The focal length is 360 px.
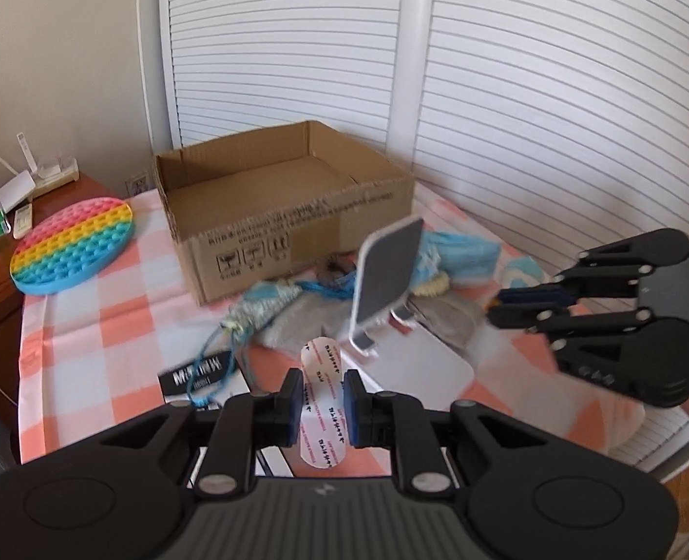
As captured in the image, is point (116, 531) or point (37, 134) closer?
point (116, 531)

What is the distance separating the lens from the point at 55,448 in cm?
19.6

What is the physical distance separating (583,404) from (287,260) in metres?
0.312

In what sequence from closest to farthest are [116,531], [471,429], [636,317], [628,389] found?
[116,531], [471,429], [628,389], [636,317]

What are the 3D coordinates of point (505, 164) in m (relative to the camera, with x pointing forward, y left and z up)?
(0.488, -0.243, 0.174)

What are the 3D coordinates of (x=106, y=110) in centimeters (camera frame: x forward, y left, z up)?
(77.1, 65.1, 48.0)

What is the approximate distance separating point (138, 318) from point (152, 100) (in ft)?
2.891

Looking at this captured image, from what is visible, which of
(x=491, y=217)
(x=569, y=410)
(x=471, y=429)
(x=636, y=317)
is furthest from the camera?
(x=491, y=217)

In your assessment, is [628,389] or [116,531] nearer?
[116,531]

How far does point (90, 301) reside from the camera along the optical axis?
31.7 centimetres

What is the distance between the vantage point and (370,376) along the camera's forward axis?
27.6 cm

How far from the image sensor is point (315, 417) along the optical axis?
0.151 m

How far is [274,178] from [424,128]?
249mm

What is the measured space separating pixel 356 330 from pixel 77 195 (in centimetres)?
69.0

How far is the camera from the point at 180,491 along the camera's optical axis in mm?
52

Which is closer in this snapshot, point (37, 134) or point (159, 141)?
point (37, 134)

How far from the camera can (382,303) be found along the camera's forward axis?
0.281 m

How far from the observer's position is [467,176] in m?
0.538

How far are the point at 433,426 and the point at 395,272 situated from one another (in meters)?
0.185

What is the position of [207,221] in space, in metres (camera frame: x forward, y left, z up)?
(0.409, 0.163, 0.071)

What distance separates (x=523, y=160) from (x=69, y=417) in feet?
2.032

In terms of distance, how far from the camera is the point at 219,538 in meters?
0.043

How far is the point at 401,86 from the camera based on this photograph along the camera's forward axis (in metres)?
0.509
